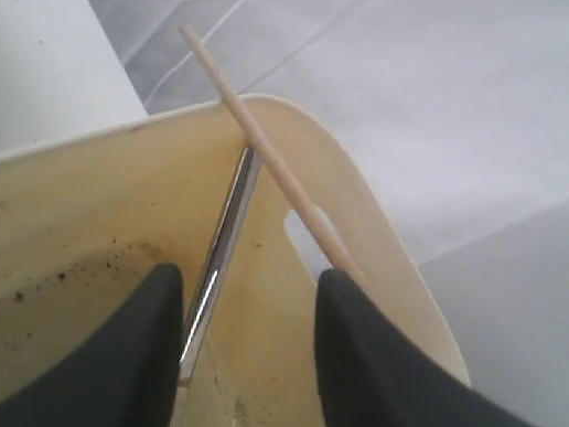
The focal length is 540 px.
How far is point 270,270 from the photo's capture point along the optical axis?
0.961 feet

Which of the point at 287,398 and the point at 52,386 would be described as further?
the point at 287,398

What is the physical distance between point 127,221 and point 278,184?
0.265ft

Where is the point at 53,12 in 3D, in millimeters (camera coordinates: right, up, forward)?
(-171, 149, 403)

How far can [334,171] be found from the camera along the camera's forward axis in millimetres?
255

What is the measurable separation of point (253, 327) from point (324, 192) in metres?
0.097

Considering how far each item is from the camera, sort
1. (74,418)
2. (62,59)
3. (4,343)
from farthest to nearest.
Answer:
(62,59), (4,343), (74,418)

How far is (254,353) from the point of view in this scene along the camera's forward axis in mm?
318

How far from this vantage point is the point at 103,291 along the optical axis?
0.296m

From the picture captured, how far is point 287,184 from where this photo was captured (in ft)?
0.849

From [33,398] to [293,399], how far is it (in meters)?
0.244

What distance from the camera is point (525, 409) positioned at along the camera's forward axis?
33.5cm

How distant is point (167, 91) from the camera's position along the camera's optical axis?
527 millimetres

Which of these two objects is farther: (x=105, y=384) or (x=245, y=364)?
(x=245, y=364)

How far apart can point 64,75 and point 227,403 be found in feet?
0.806

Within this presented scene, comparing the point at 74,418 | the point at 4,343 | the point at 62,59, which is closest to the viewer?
the point at 74,418

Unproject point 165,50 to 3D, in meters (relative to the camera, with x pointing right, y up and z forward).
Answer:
(-0.108, 0.149, 0.499)

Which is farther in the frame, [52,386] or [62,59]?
[62,59]

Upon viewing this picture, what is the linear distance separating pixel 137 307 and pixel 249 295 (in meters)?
0.209

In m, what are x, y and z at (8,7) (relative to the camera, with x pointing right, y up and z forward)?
(-0.188, 0.141, 0.370)

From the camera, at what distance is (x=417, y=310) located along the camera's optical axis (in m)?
0.262

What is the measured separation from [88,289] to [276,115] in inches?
5.48

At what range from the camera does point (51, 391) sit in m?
0.075
